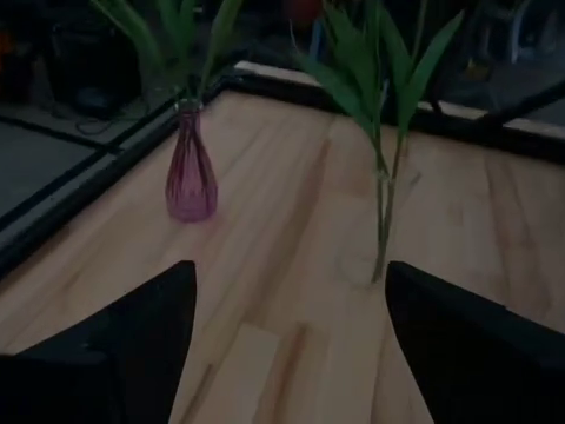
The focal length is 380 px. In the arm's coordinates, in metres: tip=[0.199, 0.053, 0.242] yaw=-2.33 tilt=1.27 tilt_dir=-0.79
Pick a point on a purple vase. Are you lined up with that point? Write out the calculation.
Purple vase: at (190, 178)
Spot straight below the gripper: below the picture
Offset right in the picture ≈ -0.082 m
Offset up in the picture ≈ 0.332 m
Picture right, in the arm's axes = (cos(yaw), sin(yaw)) = (cos(-2.33), sin(-2.33)) = (-0.688, -0.725)
Picture up, in the arm's axes = (-sin(yaw), cos(yaw)) = (0.725, -0.688)
Move = offset right × picture right + offset up × picture up = -0.082 × (-0.688, -0.725) + 0.332 × (0.725, -0.688) = (0.297, -0.169) m
Target = tip + move = (0.199, 0.053) + (0.297, -0.169) = (0.496, -0.116) m
Length of the move = √(0.297² + (-0.169)²) = 0.342 m
Lined up (within 0.02 m)? 0.342 ≥ 0.02, so no
